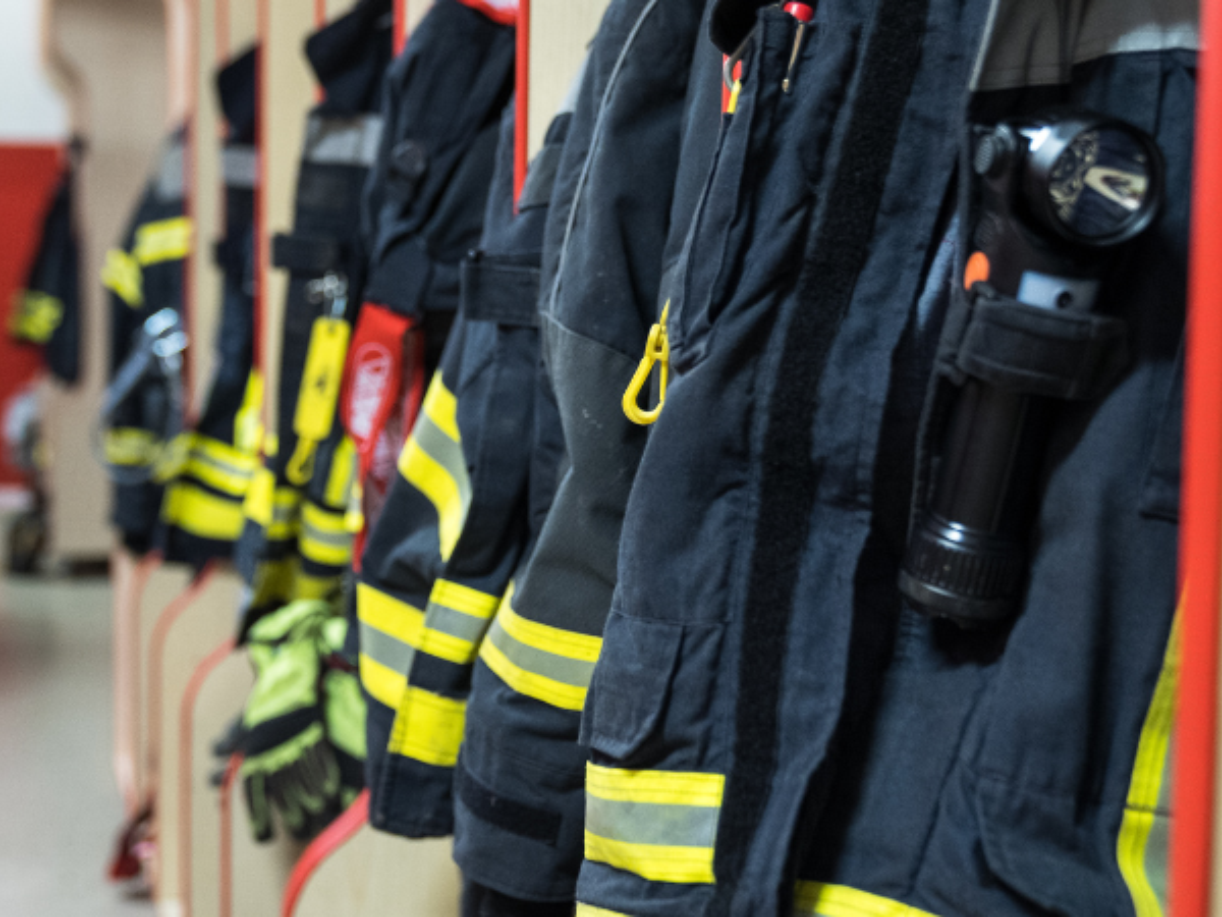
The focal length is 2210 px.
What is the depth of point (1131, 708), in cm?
90.6
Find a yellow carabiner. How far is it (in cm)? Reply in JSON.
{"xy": [642, 373], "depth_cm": 107.3}
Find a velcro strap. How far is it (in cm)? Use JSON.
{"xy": [1035, 347], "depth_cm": 87.9}
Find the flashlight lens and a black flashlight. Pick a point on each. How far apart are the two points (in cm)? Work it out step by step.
Flashlight lens: at (1100, 182), depth ≈ 85.8 cm
Black flashlight: at (1045, 267), depth ≈ 87.5 cm
Offset in the image plane ≈ 3.6 cm
Depth offset = 87.5 - 85.8 = 1.7 cm
Distance = sqrt(offset in the image plane^2 + depth offset^2) = sqrt(3.6^2 + 1.7^2) = 4.0 cm
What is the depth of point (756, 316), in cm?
98.3
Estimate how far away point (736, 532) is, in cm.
99.5
